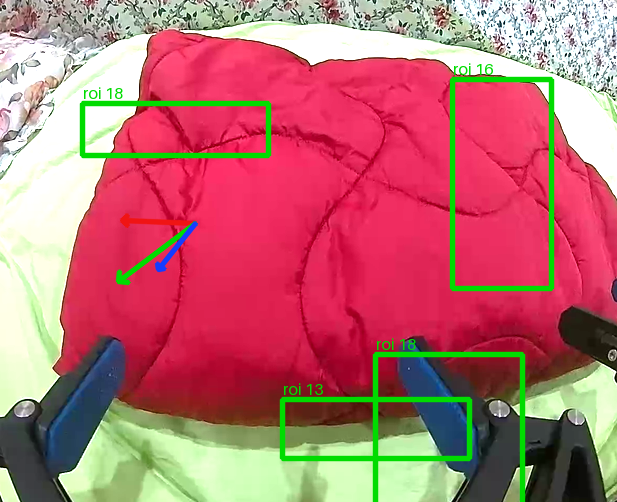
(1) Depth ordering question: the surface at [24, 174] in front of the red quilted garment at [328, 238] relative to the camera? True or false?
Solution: false
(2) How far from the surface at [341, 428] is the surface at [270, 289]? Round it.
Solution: approximately 12 cm
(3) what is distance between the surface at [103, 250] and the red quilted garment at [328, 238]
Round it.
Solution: approximately 12 cm
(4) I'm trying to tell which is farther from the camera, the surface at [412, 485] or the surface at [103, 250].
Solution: the surface at [412, 485]
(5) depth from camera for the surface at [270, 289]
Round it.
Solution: approximately 15 cm
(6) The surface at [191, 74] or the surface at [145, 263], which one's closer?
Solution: the surface at [145, 263]
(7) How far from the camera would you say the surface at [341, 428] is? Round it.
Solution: approximately 19 cm
